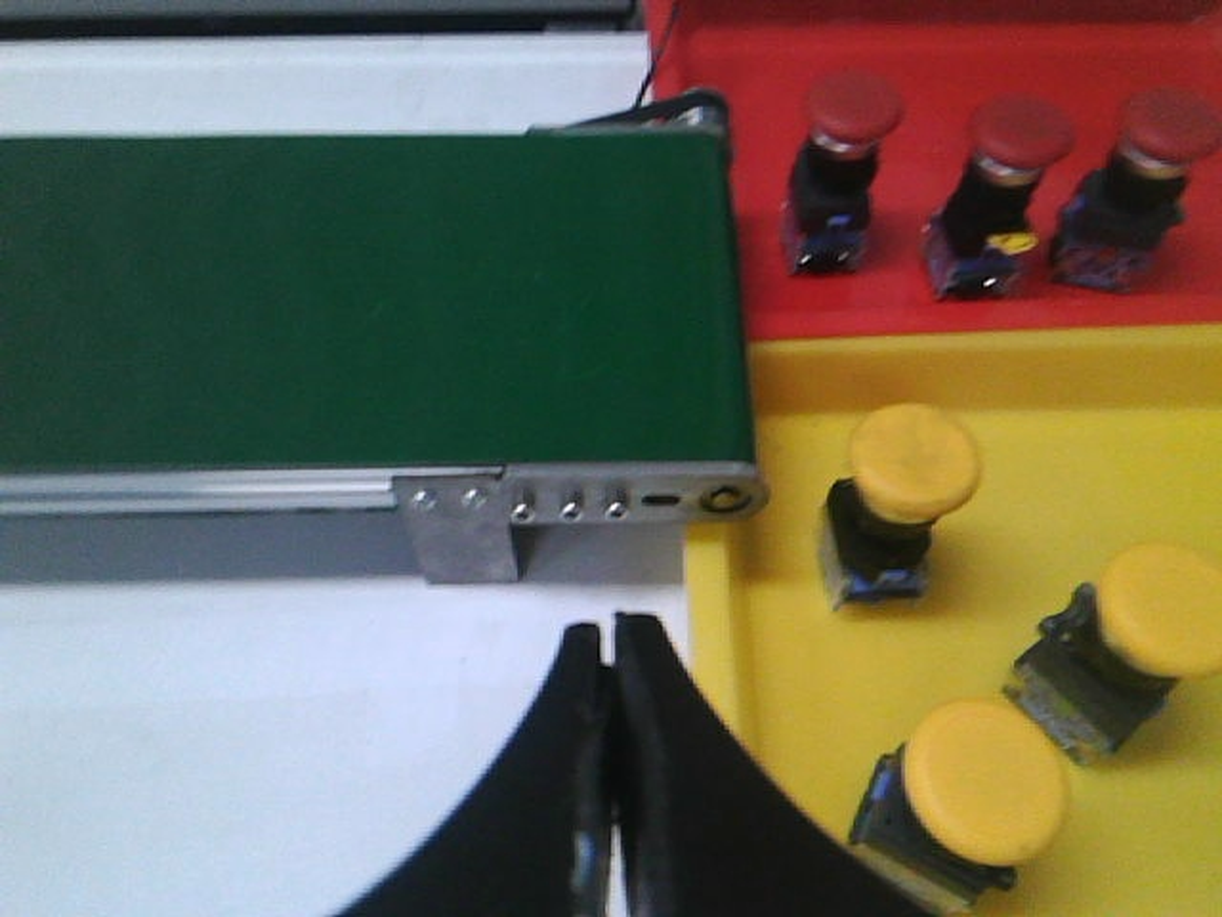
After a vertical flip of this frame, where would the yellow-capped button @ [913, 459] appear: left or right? right
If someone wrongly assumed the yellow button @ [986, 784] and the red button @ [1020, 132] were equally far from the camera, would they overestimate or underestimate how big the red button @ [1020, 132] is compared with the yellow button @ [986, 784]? underestimate
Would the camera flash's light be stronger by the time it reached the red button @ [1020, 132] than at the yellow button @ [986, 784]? no
